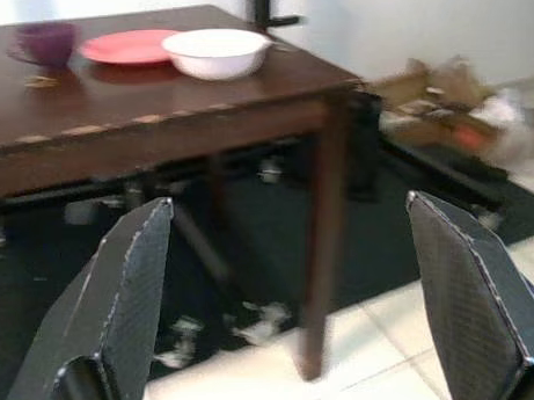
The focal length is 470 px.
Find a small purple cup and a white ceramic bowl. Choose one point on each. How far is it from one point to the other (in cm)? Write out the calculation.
Small purple cup: pixel (44, 37), depth ≈ 69.0 cm
White ceramic bowl: pixel (194, 60), depth ≈ 64.6 cm
Offset in the image plane ≈ 22.9 cm
Depth offset = 69.0 - 64.6 = 4.4 cm
Straight-line distance = sqrt(offset in the image plane^2 + depth offset^2) = sqrt(22.9^2 + 4.4^2) = 23.3 cm
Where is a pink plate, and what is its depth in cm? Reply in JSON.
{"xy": [129, 46], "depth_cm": 82.1}
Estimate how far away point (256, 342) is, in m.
0.989
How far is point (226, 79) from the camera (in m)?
0.673
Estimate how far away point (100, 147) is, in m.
0.538
